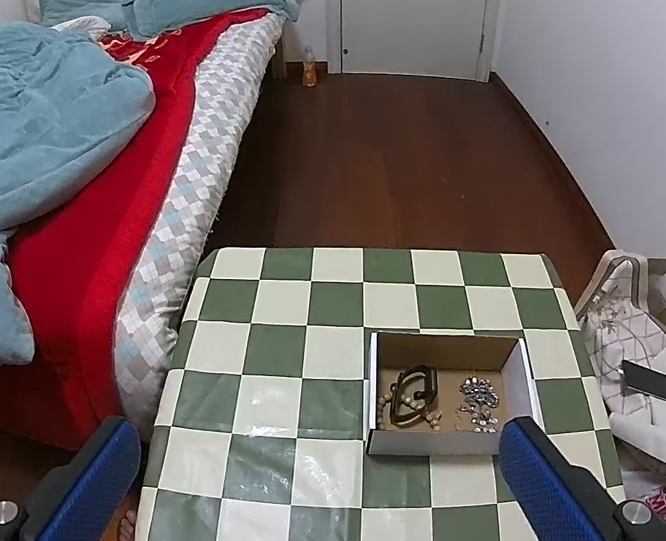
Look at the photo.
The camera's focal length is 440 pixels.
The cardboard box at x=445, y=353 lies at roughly 0.502 m from the camera.
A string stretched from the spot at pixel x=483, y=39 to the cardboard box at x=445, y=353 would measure 2.244 m.
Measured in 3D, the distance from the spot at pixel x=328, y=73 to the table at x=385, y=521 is 2.349 m.
